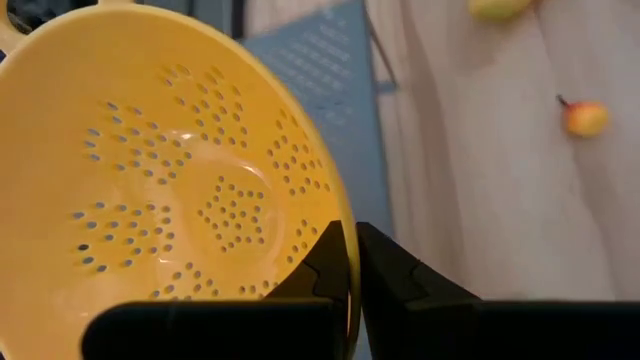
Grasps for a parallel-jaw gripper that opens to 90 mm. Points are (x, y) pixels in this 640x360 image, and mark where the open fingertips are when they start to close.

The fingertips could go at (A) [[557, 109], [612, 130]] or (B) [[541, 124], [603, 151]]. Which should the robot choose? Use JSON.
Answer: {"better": "A", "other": "slips"}

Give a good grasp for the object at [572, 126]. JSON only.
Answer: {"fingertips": [[552, 110], [612, 135]]}

